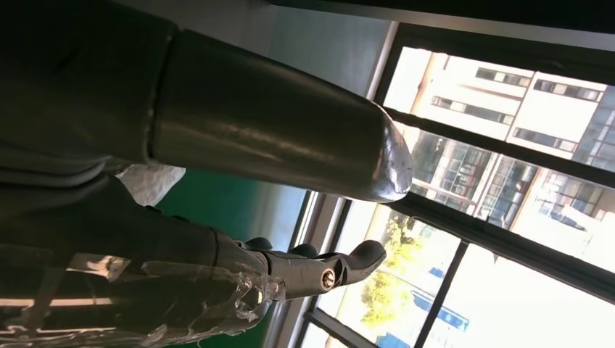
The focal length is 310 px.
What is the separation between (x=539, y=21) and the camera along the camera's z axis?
0.181 m
